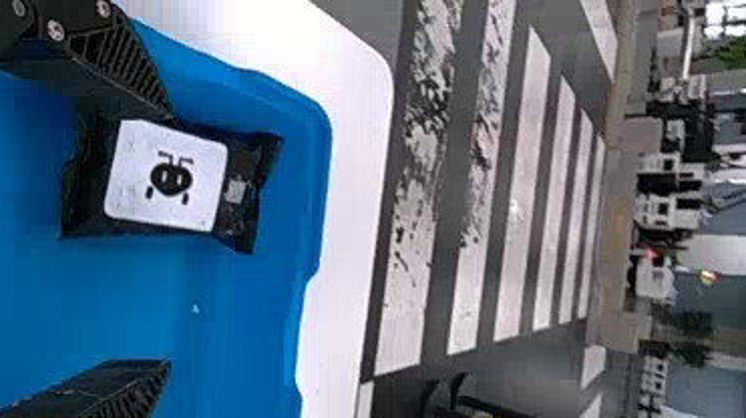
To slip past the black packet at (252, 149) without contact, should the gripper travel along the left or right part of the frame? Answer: right
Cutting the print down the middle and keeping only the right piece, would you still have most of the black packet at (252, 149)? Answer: no
